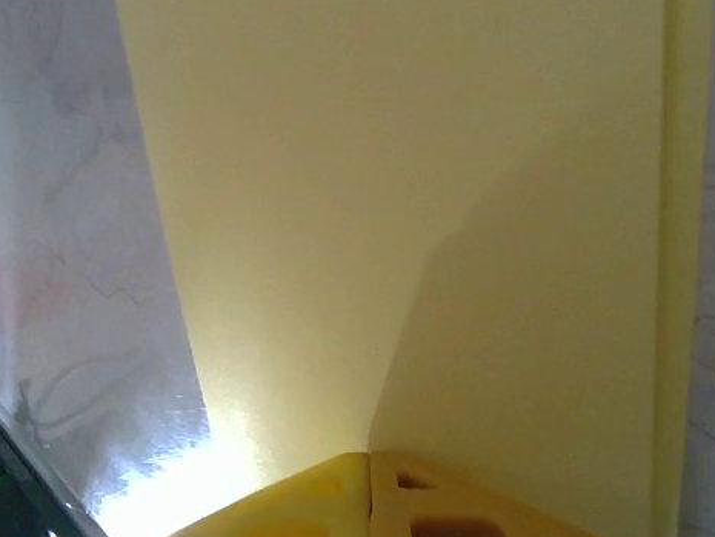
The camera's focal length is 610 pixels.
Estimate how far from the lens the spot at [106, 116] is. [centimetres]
Approximately 14.2 cm
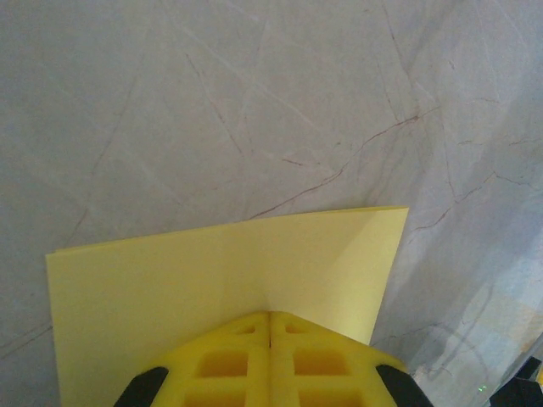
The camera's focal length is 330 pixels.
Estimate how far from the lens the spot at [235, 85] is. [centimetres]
Approximately 6.7 cm
